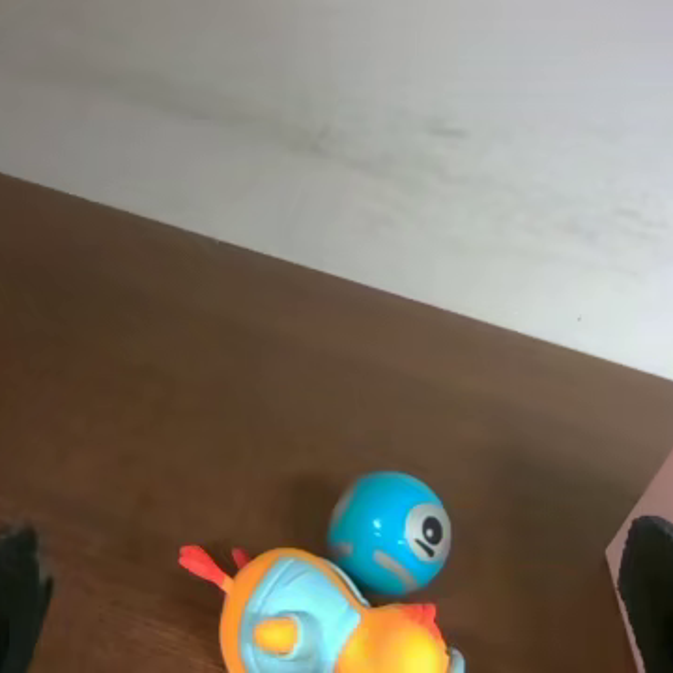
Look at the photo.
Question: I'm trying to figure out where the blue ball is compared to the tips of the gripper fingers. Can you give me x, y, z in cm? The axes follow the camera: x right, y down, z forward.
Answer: (2.3, 4.9, 17.7)

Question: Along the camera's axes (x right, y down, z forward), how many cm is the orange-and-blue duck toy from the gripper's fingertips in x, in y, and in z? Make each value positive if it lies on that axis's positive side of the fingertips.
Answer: (-1.3, 7.2, 12.5)

